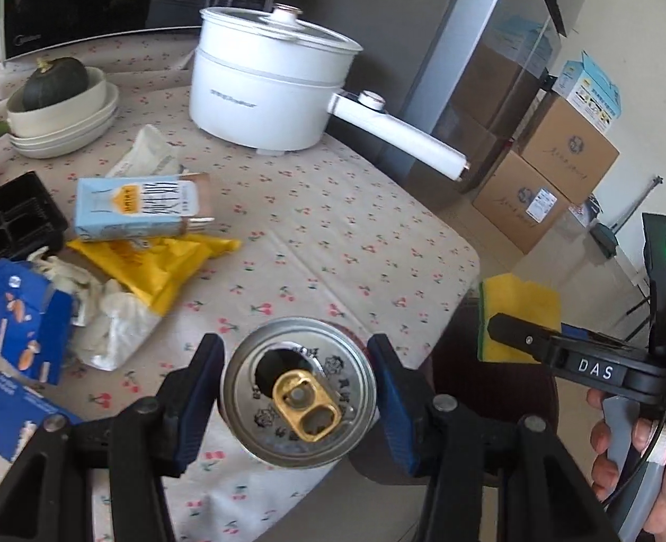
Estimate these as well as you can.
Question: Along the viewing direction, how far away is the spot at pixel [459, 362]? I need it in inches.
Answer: 20.3 inches

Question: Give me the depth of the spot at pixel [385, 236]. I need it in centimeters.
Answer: 39.9 centimeters

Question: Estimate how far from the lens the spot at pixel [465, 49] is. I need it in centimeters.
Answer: 41.5 centimeters

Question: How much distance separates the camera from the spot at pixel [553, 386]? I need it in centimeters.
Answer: 38.7 centimeters

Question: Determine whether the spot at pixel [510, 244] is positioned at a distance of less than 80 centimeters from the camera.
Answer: No

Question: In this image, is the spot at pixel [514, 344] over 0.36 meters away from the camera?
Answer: No

